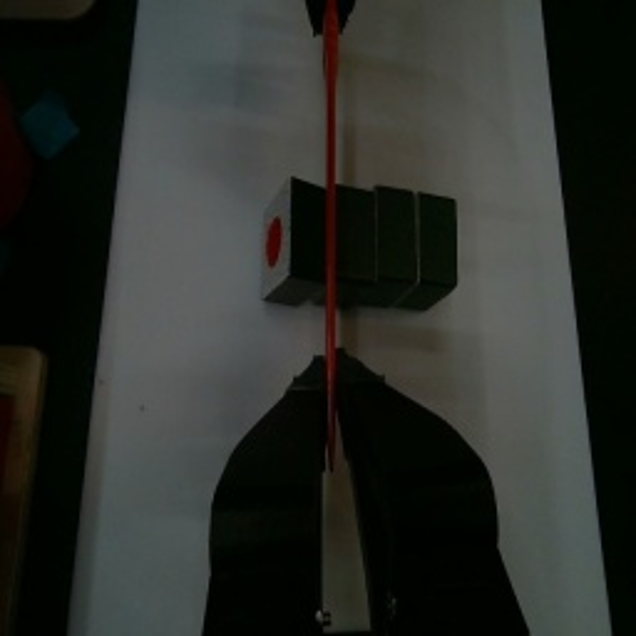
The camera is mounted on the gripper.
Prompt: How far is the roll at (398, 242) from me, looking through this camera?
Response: 175 mm

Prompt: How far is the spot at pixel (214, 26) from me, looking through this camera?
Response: 218 mm

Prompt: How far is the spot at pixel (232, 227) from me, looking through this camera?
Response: 206 mm

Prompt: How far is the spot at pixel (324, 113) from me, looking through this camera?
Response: 221 mm

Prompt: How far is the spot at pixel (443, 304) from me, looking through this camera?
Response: 219 mm

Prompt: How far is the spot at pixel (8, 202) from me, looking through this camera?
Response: 186 mm

